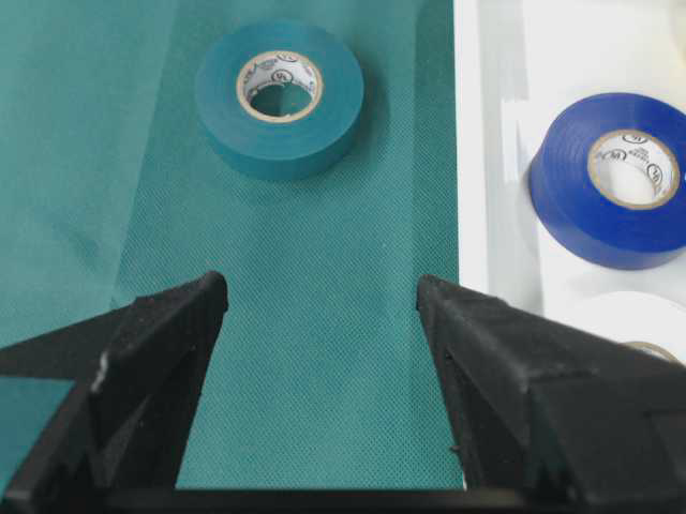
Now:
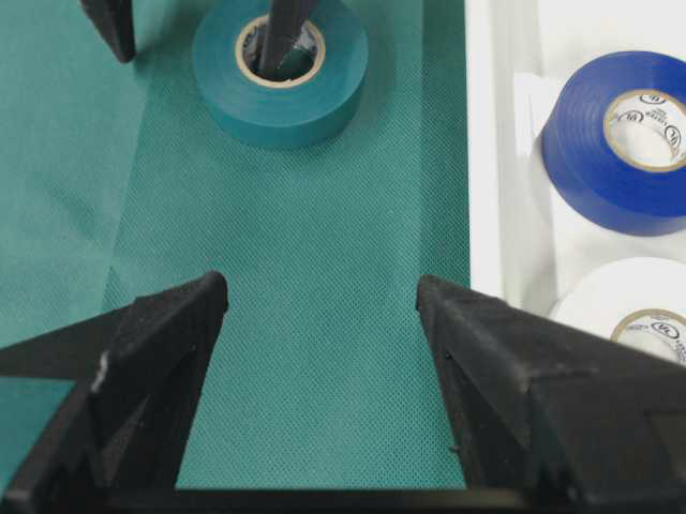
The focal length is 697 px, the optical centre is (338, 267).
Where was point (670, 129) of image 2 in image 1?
[652, 167]
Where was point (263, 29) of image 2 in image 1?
[262, 66]
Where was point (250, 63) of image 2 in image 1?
[250, 99]
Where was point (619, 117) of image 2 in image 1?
[603, 155]
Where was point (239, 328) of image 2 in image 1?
[236, 357]
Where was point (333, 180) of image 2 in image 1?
[329, 214]
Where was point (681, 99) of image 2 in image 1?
[662, 138]
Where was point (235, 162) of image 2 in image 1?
[233, 196]
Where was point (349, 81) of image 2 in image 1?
[344, 120]
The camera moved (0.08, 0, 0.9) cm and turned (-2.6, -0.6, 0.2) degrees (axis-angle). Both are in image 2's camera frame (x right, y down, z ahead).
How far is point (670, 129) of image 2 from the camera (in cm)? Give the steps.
Match in image 1: (652, 167)
Lens distortion: small
With the camera's turn undone = (652, 167) rotated by (2.6, 0.6, -0.2) degrees = (663, 133)
Parallax in x = 663 − 670 = -7 px, too small to triangulate
Depth by eye ≈ 28.5 cm
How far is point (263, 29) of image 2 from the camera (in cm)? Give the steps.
Match in image 1: (262, 66)
Lens distortion: small
With the camera's turn undone = (262, 66) rotated by (2.6, 0.6, -0.2) degrees = (268, 32)
Parallax in x = 268 − 263 = 5 px, too small to triangulate
Depth by eye ≈ 29.5 cm
